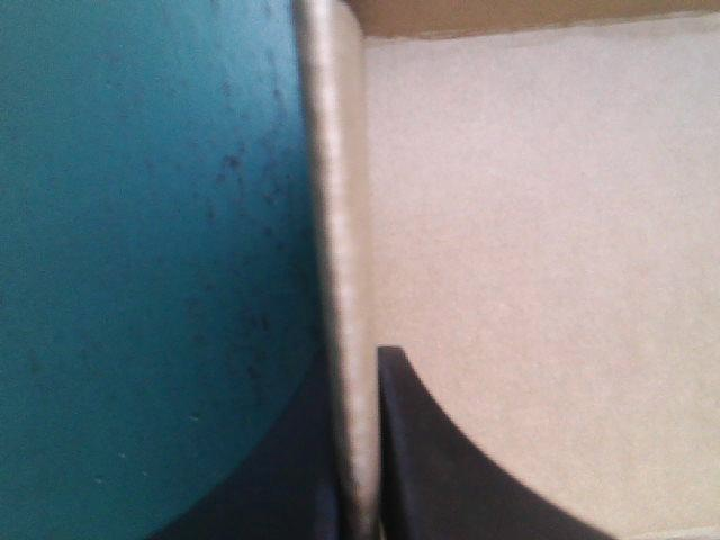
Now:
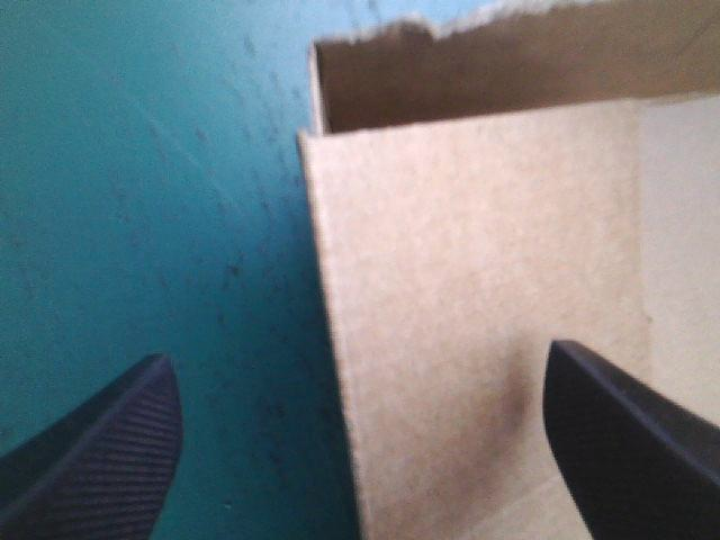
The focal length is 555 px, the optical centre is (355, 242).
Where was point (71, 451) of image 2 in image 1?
on the gripper
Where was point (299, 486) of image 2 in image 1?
[276, 405]
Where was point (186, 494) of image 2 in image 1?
[151, 400]
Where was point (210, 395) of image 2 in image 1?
[190, 296]
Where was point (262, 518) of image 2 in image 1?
[232, 434]
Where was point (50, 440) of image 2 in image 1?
on the gripper
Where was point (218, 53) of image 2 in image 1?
out of view
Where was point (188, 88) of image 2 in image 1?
out of view
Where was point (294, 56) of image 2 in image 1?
out of view
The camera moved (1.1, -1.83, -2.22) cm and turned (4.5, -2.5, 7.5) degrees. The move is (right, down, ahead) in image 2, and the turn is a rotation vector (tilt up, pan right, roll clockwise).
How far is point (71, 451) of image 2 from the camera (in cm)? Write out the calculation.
Match in image 1: it moves with the camera, so can't triangulate
Depth ~ 8.0 cm
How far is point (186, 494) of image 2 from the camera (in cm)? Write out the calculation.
Match in image 1: (151, 400)
Lens distortion: small
With the camera's turn undone = (151, 400) rotated by (-4.5, 2.5, -7.5) degrees = (198, 470)
Shift in y = 470 - 494 = -24 px
Pixels from centre = 470 - 242 = 228 px
Depth = (focal length * move down - pixels from centre * move ahead) / shift = (555 * (-1.83) - 228 * (-2.22)) / (-24) = (-1015.65 - (-506.16)) / (-24) = -509.49 / (-24) = 21.2 cm
